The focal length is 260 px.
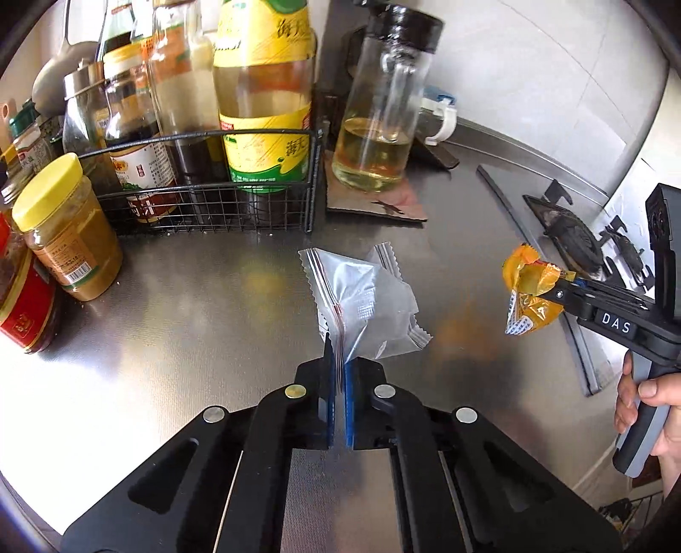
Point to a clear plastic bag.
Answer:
(361, 302)

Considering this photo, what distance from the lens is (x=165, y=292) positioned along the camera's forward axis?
16.9 centimetres

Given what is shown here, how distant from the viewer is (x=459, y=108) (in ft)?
1.272

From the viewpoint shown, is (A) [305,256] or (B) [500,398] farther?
(B) [500,398]

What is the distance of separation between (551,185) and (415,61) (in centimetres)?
38.3

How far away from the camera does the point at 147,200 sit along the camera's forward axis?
0.169 meters

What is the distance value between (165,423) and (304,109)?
0.225 meters

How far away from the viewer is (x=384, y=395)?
70mm

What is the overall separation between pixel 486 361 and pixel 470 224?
0.167 metres

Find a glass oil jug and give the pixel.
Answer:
[378,115]

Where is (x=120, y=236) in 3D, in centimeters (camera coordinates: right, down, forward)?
(-21.8, -3.7, 18.9)

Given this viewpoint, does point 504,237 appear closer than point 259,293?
No

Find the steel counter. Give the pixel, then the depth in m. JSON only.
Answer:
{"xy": [191, 323], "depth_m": 0.160}

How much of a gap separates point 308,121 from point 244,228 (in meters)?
0.106

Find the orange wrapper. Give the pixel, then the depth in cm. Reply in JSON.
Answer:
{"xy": [526, 293], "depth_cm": 14.3}

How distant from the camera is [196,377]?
13.9 cm

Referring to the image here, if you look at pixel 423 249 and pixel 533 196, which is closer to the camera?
pixel 423 249

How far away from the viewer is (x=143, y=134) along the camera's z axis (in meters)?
0.131

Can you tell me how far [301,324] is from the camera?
175mm

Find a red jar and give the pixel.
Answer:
(21,298)

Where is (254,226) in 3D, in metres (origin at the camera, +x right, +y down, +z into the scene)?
(-0.074, -0.040, 0.214)

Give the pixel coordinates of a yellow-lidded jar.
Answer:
(63,230)

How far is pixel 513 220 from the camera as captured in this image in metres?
0.308
